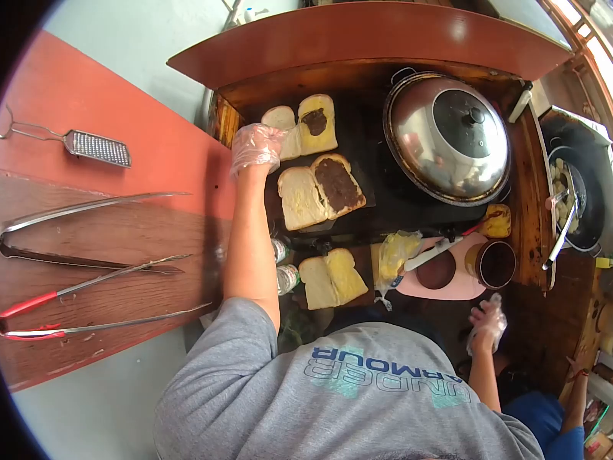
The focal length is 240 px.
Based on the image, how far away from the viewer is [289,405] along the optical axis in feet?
0.634

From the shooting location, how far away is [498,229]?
1.715 ft

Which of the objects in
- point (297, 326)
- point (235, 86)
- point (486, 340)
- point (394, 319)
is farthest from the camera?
point (394, 319)

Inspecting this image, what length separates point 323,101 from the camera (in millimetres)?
522

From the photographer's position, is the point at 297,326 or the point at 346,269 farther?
the point at 297,326

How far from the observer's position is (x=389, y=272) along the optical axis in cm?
60.9

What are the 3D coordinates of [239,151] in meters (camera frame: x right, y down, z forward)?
(-0.130, -0.147, 0.418)

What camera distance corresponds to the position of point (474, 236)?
58.2 centimetres

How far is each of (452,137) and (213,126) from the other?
0.534 metres

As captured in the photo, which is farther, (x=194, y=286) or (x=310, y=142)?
(x=310, y=142)

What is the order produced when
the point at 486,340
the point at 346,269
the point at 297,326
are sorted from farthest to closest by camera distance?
1. the point at 297,326
2. the point at 346,269
3. the point at 486,340

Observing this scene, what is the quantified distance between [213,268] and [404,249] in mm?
452

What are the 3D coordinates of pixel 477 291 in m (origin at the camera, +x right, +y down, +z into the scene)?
(0.526, 0.190, 0.573)

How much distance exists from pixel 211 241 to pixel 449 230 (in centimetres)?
59.0

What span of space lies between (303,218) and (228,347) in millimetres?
341

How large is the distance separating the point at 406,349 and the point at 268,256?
29.8cm

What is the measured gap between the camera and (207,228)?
1.585ft

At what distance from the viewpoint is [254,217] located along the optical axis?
0.414m

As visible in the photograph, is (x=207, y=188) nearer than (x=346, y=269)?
Yes

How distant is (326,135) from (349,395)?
51.1cm

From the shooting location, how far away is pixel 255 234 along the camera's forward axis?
412 mm

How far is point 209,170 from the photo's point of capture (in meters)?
0.501

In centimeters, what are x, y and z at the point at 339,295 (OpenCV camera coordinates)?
(9.2, 18.9, 65.7)
